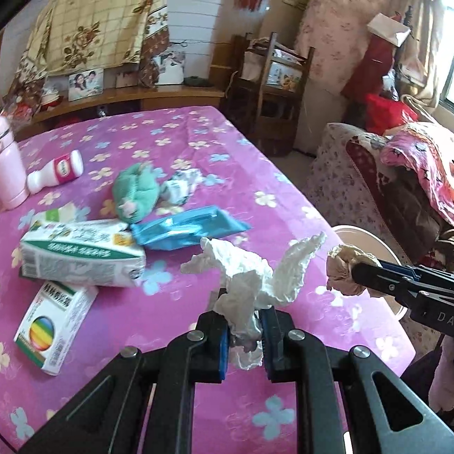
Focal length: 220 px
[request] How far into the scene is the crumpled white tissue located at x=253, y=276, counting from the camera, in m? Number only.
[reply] 0.096
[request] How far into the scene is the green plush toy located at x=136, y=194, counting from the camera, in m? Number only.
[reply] 0.232
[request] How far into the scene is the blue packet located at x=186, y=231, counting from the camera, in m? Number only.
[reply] 0.210
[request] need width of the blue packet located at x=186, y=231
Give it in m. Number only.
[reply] 0.036
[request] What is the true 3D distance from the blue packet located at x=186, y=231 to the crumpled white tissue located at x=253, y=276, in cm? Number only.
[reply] 13.1
